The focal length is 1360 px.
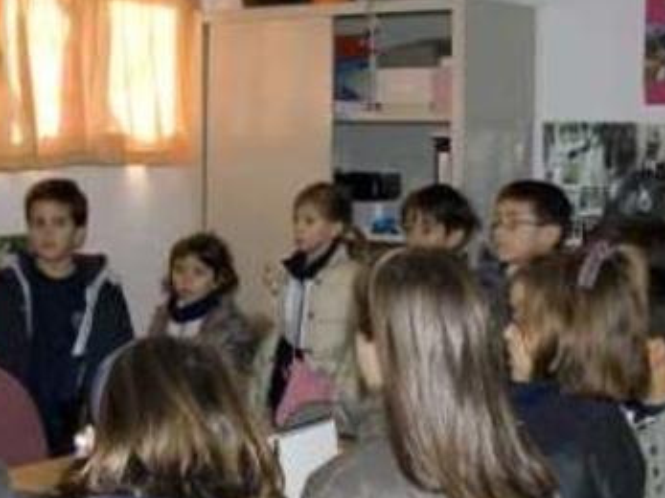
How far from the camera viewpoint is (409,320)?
5.73 ft

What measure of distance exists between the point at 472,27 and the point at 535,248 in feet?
3.80

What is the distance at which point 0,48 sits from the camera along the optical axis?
494cm

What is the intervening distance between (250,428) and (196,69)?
407 cm

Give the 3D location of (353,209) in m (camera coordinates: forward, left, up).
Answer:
(5.16, -0.08, 0.15)

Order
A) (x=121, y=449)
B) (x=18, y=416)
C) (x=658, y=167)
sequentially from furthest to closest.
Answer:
(x=658, y=167) > (x=18, y=416) > (x=121, y=449)

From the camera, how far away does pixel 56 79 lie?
5165mm

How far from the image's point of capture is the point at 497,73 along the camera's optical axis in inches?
196

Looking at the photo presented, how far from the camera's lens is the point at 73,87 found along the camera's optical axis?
521cm

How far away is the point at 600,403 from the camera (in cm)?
192

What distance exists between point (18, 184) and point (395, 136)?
1.53m

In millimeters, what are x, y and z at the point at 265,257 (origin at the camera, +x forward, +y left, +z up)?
(5379, 265, -35)

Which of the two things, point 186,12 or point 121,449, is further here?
point 186,12

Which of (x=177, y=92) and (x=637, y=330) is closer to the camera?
(x=637, y=330)

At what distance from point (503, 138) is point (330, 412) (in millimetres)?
2695

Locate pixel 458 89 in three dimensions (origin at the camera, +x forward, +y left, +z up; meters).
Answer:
(4.79, -0.44, 0.56)

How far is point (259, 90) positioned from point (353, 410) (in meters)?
3.06

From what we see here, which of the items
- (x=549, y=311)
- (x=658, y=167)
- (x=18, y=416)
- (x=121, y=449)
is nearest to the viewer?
(x=121, y=449)

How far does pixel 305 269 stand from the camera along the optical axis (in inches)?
178

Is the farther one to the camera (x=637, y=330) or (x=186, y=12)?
(x=186, y=12)

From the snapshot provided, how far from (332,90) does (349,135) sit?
536mm

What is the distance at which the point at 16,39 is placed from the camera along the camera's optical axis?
196 inches

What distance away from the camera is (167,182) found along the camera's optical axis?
18.6ft
